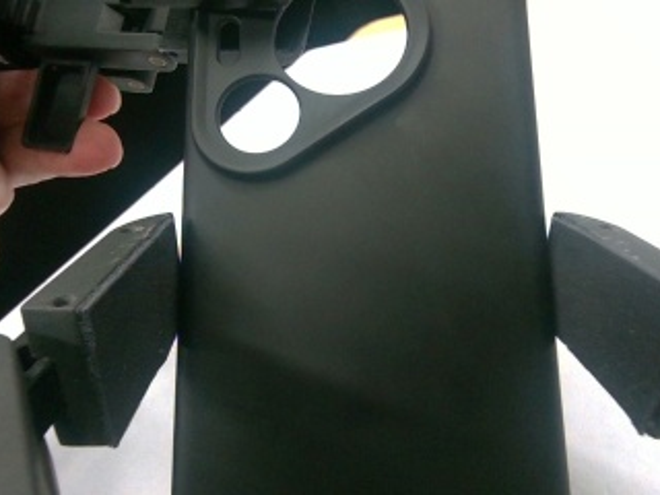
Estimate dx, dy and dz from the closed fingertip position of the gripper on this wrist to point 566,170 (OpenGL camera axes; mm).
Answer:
(100, 42, -92)

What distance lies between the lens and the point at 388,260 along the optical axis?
8.8cm

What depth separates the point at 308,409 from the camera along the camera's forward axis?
0.271 feet

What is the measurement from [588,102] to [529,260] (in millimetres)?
193

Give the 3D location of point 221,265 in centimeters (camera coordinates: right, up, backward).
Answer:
(-2.2, -0.4, -9.2)

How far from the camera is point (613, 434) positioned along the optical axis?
0.123 metres

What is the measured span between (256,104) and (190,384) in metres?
0.411

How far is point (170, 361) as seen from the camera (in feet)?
0.762

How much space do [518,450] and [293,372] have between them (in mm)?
42

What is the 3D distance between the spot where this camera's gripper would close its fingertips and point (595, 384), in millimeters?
82

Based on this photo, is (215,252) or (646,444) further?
(646,444)

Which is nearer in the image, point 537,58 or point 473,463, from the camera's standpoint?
point 473,463

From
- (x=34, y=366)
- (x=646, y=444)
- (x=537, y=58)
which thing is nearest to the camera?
(x=34, y=366)

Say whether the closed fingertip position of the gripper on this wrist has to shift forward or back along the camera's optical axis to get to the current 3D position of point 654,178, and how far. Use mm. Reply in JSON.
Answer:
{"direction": "forward", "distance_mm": 67}

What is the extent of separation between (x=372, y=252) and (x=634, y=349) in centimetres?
4.6

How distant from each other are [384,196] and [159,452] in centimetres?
16.6

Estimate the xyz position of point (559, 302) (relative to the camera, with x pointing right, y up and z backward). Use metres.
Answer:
(0.044, -0.011, -0.086)

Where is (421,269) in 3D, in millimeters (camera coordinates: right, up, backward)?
(18, -4, -87)

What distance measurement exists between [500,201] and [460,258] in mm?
15

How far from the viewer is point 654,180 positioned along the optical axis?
0.584 feet

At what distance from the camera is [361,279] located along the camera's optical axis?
8.8cm

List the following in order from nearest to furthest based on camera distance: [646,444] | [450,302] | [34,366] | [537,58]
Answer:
[34,366]
[450,302]
[646,444]
[537,58]

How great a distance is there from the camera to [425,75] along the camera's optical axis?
0.096 m

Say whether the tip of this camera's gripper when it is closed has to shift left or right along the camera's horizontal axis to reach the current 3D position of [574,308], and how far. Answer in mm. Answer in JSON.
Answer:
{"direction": "right", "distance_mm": 37}

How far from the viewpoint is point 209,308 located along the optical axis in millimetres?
90

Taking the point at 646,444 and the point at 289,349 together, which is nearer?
the point at 289,349

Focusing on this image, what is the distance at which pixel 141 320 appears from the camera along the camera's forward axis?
0.077 metres
